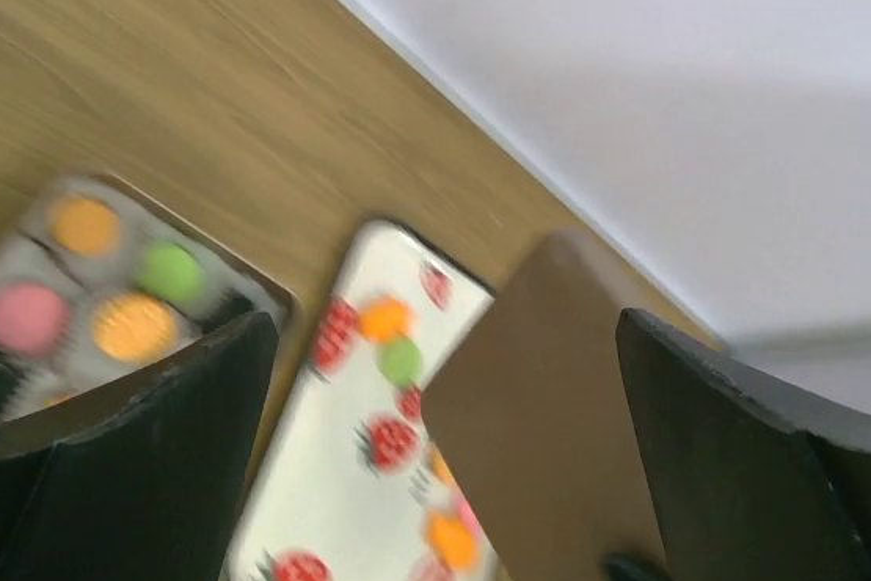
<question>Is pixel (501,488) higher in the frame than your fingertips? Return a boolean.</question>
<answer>False.</answer>
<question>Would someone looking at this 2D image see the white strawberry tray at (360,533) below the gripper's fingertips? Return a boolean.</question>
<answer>True.</answer>
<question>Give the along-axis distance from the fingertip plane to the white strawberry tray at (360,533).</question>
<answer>Estimated 66 millimetres.</answer>
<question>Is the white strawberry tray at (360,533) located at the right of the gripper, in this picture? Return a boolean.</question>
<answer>False</answer>
